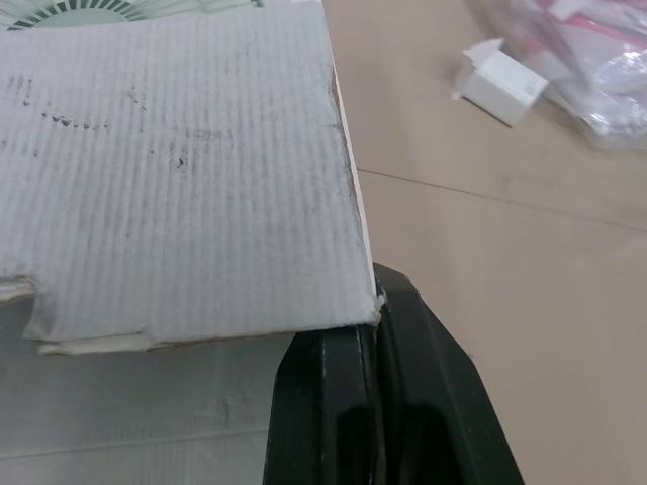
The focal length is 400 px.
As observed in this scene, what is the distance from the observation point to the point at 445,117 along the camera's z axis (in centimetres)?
29.4

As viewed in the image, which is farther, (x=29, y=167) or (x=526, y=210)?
(x=526, y=210)

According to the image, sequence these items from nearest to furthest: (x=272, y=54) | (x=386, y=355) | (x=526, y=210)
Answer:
(x=386, y=355), (x=272, y=54), (x=526, y=210)

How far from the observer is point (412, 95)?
0.984 ft

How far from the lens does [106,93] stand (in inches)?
3.20

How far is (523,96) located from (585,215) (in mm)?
95

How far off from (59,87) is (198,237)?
0.161ft

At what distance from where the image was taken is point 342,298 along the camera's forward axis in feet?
0.208

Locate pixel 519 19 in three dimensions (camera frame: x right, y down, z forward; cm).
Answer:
(15.1, -17.2, 30.3)

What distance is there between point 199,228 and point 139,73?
41 millimetres

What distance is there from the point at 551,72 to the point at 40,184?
0.328 metres

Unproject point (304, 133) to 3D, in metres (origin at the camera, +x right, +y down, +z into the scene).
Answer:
(-0.003, -0.021, 0.075)

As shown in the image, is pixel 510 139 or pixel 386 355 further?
pixel 510 139

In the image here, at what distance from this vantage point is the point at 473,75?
285 mm

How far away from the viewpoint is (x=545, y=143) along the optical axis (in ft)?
1.000

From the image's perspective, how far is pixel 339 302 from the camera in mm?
63

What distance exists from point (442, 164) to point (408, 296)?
8.62 inches

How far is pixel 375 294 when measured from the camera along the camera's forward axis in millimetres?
65

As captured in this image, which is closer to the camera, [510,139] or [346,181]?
[346,181]

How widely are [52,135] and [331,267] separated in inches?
2.41

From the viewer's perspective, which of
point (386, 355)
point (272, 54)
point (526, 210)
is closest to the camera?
point (386, 355)

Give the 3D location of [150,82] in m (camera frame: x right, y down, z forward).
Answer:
(-0.036, -0.033, 0.082)

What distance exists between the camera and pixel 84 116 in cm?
7.9
